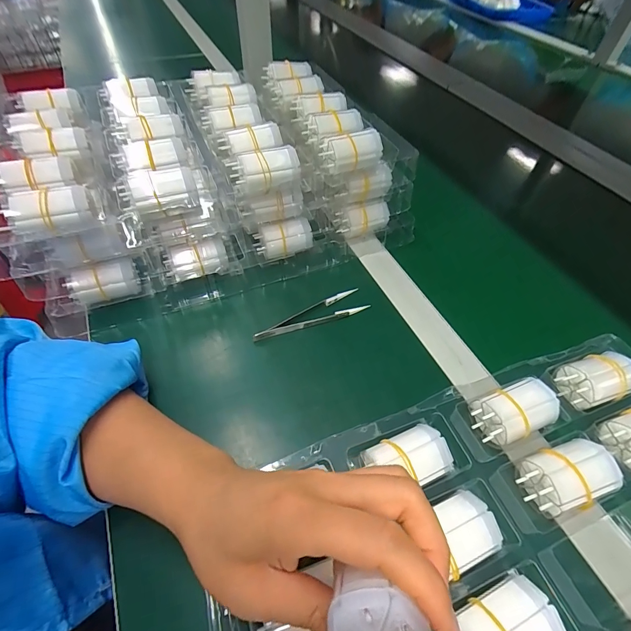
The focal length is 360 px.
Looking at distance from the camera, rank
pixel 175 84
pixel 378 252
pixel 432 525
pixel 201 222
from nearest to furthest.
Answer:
pixel 432 525 → pixel 201 222 → pixel 378 252 → pixel 175 84

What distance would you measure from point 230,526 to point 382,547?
0.07 metres

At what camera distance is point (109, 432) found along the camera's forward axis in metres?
0.23

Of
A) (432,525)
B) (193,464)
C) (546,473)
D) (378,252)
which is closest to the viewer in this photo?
(432,525)

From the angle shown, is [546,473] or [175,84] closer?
[546,473]

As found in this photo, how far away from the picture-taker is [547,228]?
45.14 inches

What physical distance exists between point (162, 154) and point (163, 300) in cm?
14.4

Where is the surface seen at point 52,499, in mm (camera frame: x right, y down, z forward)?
(-162, 113, 221)

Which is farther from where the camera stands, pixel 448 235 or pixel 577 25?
pixel 577 25

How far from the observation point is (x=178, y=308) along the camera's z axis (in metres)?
0.37

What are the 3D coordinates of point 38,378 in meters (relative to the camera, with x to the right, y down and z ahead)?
(-0.181, 0.041, 0.235)

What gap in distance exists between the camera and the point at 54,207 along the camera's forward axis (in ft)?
0.96

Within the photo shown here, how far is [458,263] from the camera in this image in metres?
1.05

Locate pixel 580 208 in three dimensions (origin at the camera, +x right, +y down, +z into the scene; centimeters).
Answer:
(78.8, -31.7, 106.9)

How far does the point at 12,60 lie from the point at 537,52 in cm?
217.8

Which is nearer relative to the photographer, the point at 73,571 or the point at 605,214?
the point at 73,571

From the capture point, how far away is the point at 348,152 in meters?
0.37

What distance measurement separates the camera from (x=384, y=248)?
17.37 inches

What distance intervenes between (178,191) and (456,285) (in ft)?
2.98

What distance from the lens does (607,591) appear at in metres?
0.24

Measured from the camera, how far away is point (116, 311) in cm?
35.8

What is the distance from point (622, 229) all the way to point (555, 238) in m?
0.16

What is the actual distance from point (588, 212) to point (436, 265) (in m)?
0.50
